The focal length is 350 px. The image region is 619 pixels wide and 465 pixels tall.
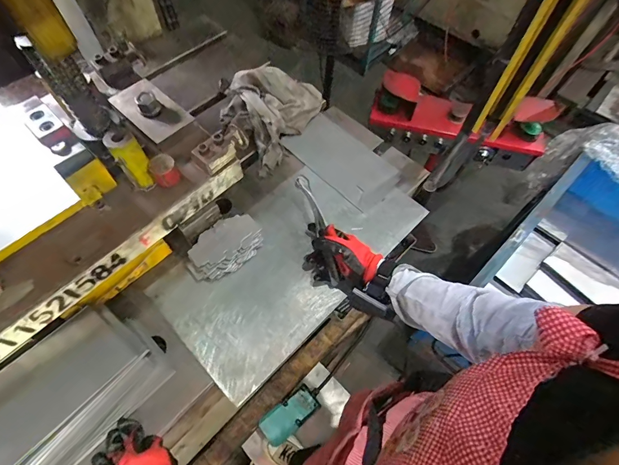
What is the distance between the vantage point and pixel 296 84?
2.710 feet

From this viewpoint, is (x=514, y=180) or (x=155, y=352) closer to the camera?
(x=155, y=352)

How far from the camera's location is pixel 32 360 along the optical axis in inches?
20.61

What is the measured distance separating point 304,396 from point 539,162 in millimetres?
1206

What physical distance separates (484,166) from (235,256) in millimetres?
1100

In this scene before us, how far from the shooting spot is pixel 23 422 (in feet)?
1.619

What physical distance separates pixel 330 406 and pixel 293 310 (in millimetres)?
841

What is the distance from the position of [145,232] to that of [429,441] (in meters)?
0.471

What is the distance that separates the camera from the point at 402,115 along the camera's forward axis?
3.890ft

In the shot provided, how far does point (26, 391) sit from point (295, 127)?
2.188 ft

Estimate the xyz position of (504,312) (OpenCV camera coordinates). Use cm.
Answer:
(21.8, 8.9, 38.9)

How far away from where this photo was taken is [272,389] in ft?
4.118

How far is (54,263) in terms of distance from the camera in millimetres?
508

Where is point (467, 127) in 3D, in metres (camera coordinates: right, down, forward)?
(0.999, -0.664, 2.200)

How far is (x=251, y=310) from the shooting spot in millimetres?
611

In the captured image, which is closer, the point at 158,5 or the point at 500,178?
the point at 500,178

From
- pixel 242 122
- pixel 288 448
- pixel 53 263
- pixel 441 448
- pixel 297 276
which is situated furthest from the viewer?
pixel 288 448

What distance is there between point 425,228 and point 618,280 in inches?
32.30

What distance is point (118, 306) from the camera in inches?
23.93

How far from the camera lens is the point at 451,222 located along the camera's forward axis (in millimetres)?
1868

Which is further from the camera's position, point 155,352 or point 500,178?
point 500,178

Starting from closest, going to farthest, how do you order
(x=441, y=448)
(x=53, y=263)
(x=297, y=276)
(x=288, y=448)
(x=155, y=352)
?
1. (x=441, y=448)
2. (x=53, y=263)
3. (x=155, y=352)
4. (x=297, y=276)
5. (x=288, y=448)

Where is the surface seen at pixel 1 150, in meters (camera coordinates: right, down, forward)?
(-0.434, -0.115, 0.490)
